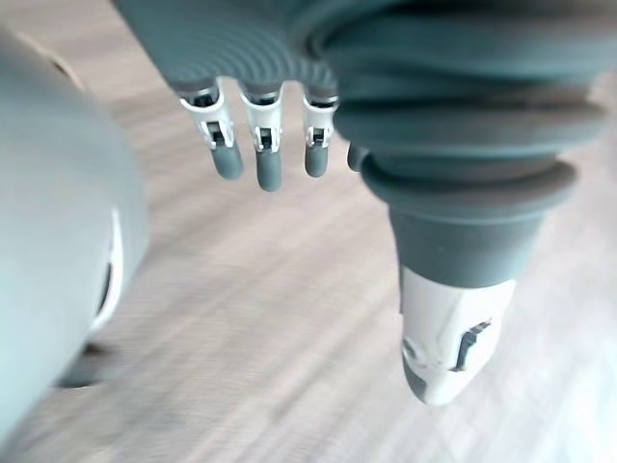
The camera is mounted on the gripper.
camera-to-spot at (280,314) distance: 64 cm
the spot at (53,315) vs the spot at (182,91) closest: the spot at (182,91)
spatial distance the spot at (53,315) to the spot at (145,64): 55 cm
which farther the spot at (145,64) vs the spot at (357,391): the spot at (357,391)
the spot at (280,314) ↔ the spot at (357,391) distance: 29 cm
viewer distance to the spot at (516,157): 10 cm
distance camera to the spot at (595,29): 7 cm
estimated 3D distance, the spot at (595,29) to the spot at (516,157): 4 cm
